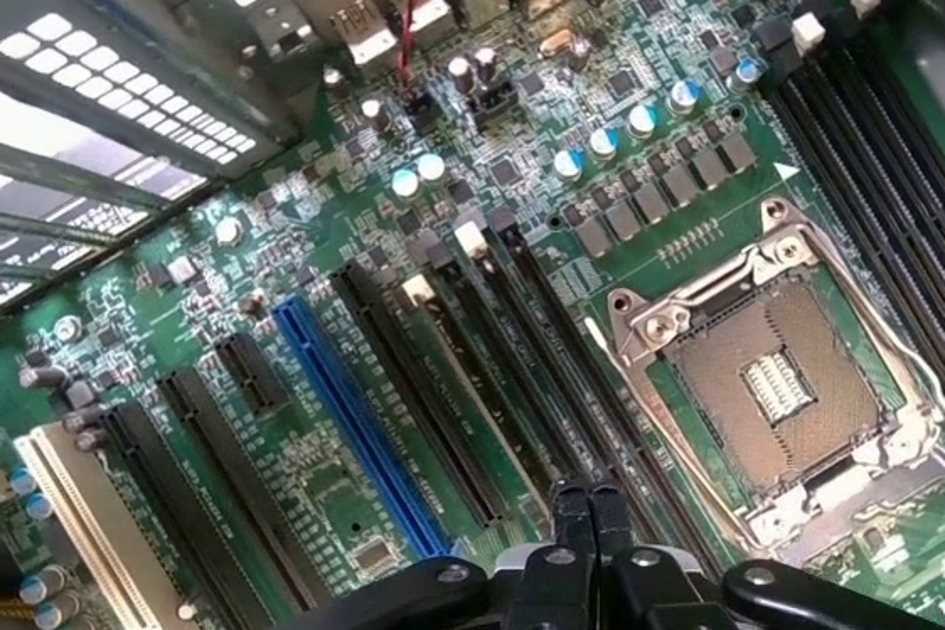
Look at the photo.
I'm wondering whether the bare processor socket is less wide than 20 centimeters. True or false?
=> true
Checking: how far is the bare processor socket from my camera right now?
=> 21 centimeters
